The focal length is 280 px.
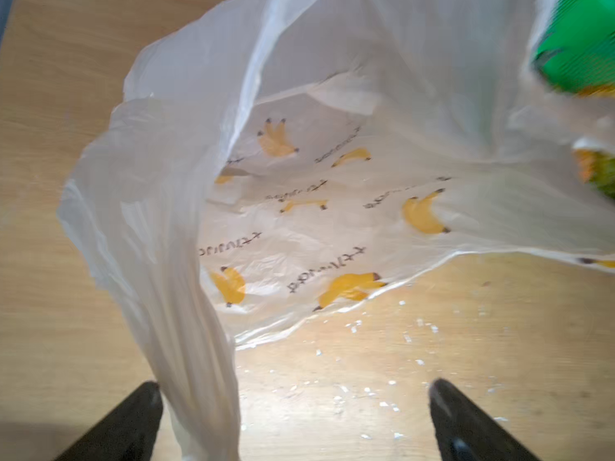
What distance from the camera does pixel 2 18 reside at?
0.342 m

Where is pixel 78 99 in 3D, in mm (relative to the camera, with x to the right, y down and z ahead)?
(-301, -161, 349)

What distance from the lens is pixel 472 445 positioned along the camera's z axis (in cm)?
7.6

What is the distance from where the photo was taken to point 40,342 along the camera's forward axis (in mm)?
303

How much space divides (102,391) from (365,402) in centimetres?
33.3

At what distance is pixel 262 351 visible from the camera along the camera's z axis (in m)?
0.360

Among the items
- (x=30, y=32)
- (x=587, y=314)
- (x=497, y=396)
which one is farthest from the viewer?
(x=587, y=314)

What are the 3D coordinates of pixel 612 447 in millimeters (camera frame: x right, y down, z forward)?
(475, 319, 457)

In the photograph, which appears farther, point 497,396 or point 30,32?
point 497,396

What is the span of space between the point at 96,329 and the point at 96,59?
1.087 ft

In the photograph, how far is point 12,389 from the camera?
0.291m

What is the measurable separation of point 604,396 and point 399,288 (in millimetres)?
381

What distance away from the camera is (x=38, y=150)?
1.082ft

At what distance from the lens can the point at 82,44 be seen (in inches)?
14.16

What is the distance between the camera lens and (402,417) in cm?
39.0

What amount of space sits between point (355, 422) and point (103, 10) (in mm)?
631

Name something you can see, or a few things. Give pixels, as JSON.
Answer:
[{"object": "bag", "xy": [333, 179]}]

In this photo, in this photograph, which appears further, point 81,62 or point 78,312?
point 81,62
